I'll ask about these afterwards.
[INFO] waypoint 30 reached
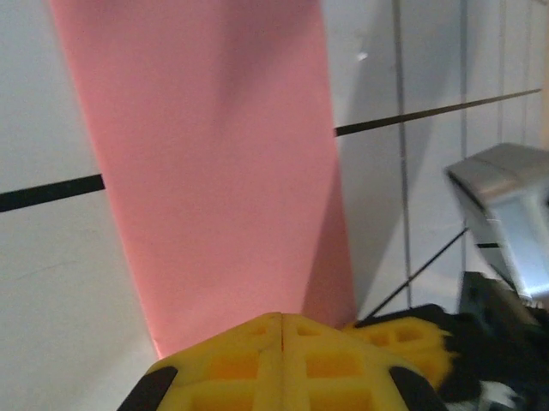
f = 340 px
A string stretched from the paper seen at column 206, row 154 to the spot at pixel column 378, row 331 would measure 4.0 inches.
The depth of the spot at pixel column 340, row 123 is 5.9 inches.
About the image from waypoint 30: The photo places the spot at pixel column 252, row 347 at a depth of 2.8 inches.
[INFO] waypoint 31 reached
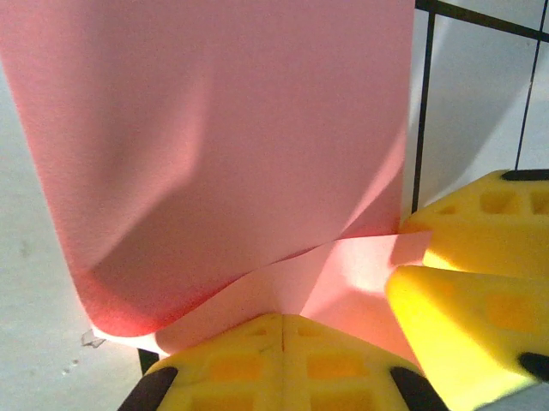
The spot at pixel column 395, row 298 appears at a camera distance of 4.0 inches.
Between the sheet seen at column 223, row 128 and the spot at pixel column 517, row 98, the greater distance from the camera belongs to the spot at pixel column 517, row 98.
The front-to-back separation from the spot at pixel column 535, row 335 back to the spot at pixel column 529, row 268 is 1.1 inches.
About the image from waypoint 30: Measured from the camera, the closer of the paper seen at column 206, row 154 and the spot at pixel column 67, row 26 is the spot at pixel column 67, row 26.
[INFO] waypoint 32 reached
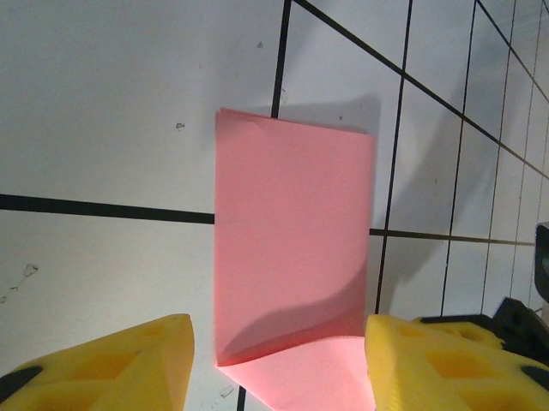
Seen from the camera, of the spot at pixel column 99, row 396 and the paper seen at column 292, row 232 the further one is the paper seen at column 292, row 232.
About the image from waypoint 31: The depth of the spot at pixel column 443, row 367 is 3.5 inches.
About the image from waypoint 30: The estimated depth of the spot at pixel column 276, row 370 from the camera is 2.5 inches.
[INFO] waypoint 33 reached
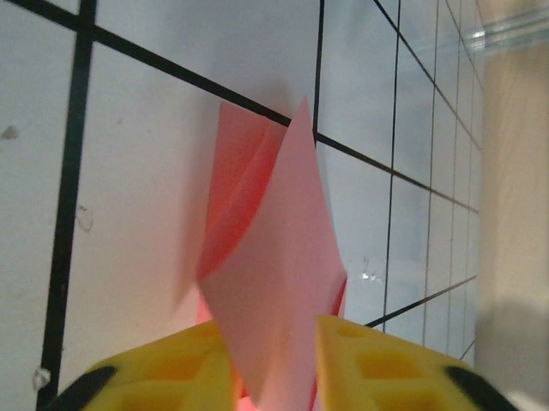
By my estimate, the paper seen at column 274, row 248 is 5.2 inches from the camera.
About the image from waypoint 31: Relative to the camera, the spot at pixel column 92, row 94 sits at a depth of 2.2 inches.
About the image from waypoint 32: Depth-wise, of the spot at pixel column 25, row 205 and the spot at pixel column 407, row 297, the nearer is the spot at pixel column 25, row 205.
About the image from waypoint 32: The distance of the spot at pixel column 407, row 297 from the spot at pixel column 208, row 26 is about 8.1 inches.
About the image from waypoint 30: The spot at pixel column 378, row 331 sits 5.6 inches from the camera.
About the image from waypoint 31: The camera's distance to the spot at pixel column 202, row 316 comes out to 3.0 inches.
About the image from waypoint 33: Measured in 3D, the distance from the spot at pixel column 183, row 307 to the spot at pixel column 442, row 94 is 13.4 inches.
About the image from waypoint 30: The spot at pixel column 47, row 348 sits 3.1 inches from the camera.
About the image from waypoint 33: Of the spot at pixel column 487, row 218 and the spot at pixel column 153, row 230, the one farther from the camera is the spot at pixel column 487, row 218.
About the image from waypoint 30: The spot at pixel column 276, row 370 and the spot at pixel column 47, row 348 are 2.2 inches apart.
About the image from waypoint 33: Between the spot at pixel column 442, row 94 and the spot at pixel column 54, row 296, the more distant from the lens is the spot at pixel column 442, row 94.
